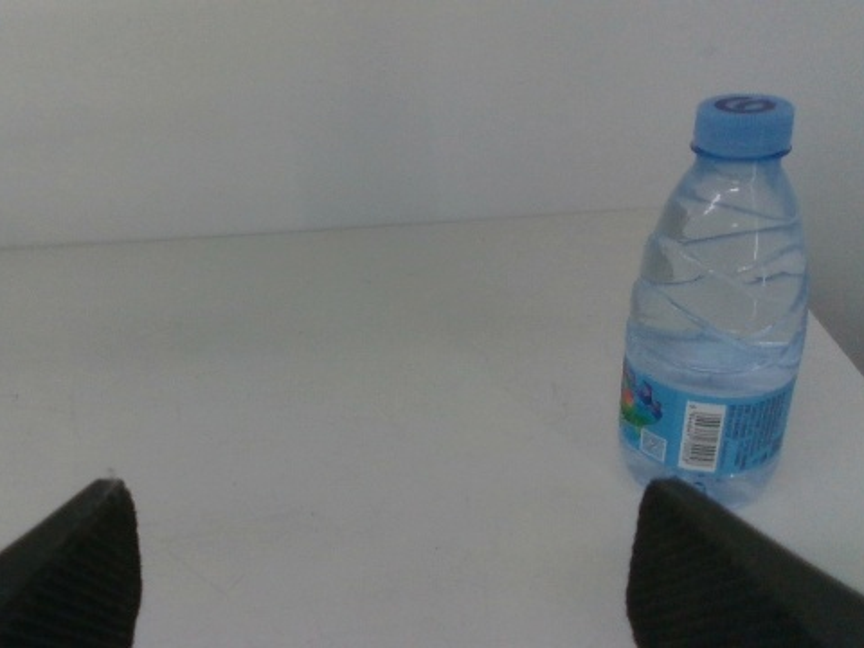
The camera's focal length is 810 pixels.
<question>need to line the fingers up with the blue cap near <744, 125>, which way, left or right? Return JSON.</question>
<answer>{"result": "right"}</answer>
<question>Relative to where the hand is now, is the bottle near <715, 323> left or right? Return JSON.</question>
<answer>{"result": "right"}</answer>
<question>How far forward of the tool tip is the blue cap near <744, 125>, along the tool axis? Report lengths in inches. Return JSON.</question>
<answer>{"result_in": 7.0}</answer>
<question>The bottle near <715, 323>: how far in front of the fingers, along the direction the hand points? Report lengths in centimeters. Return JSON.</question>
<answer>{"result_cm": 18.0}</answer>
